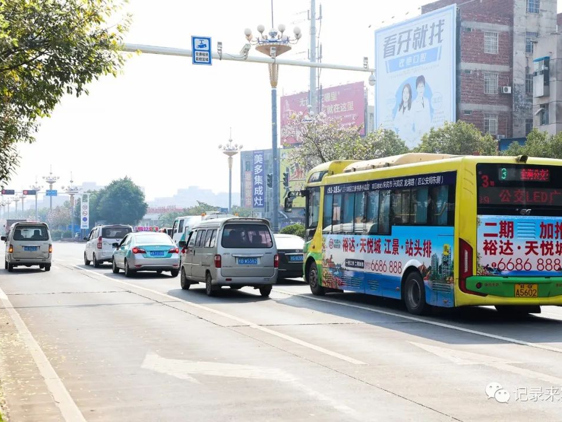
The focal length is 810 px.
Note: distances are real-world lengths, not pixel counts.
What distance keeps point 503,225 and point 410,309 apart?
264cm

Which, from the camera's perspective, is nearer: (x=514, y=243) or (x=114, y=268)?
(x=514, y=243)

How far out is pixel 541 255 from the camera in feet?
46.2

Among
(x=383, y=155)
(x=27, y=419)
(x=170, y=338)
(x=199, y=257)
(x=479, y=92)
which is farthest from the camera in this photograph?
(x=479, y=92)

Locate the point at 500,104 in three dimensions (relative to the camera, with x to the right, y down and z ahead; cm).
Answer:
(1916, -931, 7076)

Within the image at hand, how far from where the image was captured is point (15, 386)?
8521 mm

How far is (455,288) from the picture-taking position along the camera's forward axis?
547 inches

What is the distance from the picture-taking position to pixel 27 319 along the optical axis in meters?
14.8

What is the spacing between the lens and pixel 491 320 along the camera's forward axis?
14.9 meters

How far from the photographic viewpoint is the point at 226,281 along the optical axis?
19171mm

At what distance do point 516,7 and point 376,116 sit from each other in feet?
52.4

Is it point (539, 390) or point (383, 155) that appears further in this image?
point (383, 155)

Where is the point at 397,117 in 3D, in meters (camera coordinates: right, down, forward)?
(10.82, -8.70, 75.63)

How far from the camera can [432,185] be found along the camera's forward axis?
48.8 feet

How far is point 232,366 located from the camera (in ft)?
31.5

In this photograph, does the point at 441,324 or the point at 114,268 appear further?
the point at 114,268

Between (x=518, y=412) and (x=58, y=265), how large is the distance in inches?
1316

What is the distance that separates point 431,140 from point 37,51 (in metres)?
44.6

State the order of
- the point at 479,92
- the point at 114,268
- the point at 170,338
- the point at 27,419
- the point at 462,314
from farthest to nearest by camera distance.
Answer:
the point at 479,92
the point at 114,268
the point at 462,314
the point at 170,338
the point at 27,419

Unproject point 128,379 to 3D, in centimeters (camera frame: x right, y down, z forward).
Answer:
(-166, 183, 883)

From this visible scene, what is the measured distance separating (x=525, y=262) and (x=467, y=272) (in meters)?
1.10

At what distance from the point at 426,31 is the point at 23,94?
59.6m

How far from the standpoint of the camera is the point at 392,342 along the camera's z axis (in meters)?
11.6
